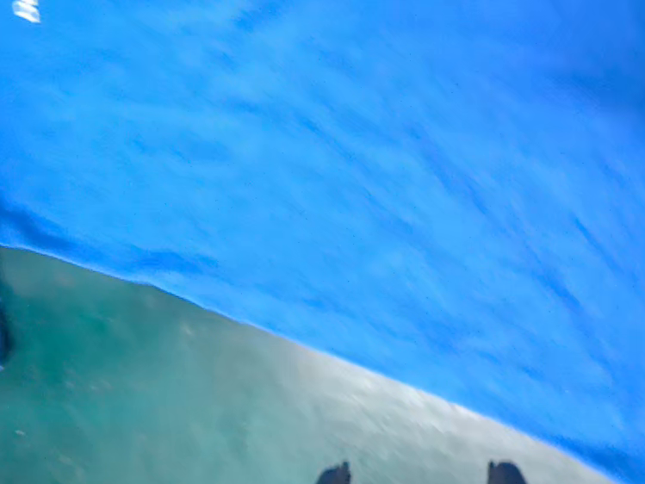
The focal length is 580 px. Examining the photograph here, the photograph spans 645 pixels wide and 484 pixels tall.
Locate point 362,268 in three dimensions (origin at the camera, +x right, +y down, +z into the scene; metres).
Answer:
(0.015, 0.007, 0.196)

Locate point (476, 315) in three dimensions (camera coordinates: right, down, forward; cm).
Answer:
(4.8, 2.1, 17.5)

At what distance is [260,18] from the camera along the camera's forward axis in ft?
0.625

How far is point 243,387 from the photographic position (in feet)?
0.825

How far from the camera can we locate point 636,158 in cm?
13.5

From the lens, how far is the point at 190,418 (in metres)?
0.278

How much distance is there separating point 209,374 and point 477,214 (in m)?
0.145

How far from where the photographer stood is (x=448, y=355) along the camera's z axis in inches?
7.29

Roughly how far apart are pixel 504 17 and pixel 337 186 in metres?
0.075

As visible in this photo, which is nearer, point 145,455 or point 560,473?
point 560,473

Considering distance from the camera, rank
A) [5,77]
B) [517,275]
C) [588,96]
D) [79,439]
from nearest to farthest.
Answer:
[588,96] < [517,275] < [5,77] < [79,439]

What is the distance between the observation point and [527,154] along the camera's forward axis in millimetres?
152

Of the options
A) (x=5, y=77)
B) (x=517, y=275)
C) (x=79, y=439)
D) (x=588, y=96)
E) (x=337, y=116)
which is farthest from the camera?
(x=79, y=439)

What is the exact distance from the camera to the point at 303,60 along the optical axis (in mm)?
185

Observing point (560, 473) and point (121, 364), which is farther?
point (121, 364)

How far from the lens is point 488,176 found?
0.160m

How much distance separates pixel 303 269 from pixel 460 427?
7.3cm

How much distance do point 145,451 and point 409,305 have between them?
17.9cm

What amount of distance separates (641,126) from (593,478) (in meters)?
0.100

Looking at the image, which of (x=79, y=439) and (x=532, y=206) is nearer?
(x=532, y=206)

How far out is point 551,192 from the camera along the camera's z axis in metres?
0.151

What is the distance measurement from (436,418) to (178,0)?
0.536 ft

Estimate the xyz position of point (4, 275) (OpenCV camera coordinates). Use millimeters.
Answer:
(-164, 14, 338)
